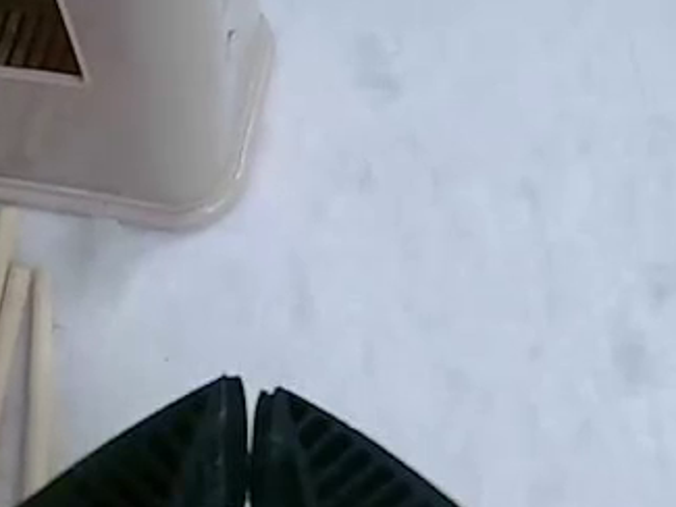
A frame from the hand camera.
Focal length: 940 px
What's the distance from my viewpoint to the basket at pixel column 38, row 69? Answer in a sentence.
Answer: The distance from the camera to the basket at pixel column 38, row 69 is 18.2cm.
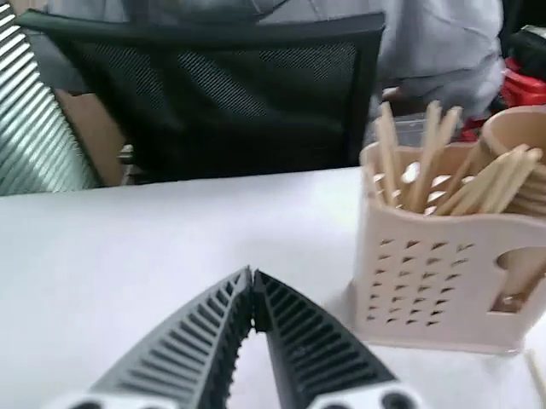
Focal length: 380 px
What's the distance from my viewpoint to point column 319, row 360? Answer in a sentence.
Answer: The distance from the camera to point column 319, row 360 is 9.1cm.
